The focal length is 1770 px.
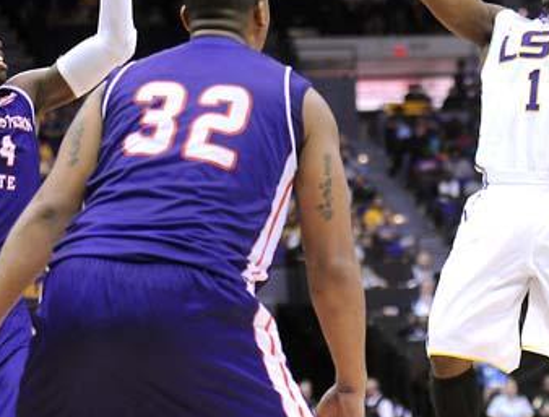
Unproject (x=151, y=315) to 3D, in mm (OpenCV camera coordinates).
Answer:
(-314, 274, 4520)

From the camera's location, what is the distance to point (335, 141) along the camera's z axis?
4797mm

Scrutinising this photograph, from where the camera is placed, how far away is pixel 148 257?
4.58 m

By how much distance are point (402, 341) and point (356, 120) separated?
7116mm

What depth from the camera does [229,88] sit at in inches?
188

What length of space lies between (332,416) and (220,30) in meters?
1.12

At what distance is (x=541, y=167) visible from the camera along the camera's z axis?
7.35 meters

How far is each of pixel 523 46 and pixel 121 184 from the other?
3207 mm

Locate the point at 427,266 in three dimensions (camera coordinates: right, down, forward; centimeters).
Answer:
(202, 77, 2331)

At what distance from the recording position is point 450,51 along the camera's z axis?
32.7m

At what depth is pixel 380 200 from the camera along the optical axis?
26.4 m

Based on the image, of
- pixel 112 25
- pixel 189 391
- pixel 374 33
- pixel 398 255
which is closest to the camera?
pixel 189 391

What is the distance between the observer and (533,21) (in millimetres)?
7667

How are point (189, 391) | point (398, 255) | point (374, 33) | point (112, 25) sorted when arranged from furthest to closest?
point (374, 33) → point (398, 255) → point (112, 25) → point (189, 391)

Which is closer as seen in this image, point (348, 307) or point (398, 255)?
point (348, 307)

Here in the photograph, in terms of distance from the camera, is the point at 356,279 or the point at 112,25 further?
the point at 112,25

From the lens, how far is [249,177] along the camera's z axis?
471cm

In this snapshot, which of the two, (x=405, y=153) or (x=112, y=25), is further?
(x=405, y=153)

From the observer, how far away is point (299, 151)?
4824mm

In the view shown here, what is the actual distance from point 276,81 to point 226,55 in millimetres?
167

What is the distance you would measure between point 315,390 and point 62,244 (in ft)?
61.9

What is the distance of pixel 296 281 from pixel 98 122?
18.6 metres

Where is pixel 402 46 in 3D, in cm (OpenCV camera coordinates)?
(236, -300, 3266)
